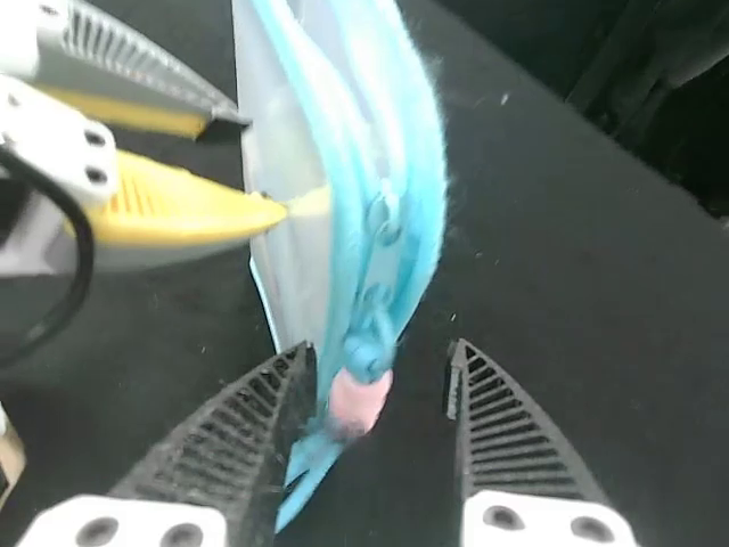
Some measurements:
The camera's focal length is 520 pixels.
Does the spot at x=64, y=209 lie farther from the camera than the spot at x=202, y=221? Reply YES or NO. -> NO
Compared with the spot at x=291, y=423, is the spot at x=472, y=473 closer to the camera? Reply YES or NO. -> YES
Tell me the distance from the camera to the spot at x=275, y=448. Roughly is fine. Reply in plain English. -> The photo places the spot at x=275, y=448 at a depth of 10 centimetres.
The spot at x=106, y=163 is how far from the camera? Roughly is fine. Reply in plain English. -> From the viewpoint of this photo, the spot at x=106, y=163 is 12 centimetres away.
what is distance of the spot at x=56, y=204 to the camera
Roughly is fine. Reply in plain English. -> From the viewpoint of this photo, the spot at x=56, y=204 is 11 centimetres away.
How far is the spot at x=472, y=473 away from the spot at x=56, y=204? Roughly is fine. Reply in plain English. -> The 3D distance between the spot at x=472, y=473 and the spot at x=56, y=204 comes to 10 centimetres.
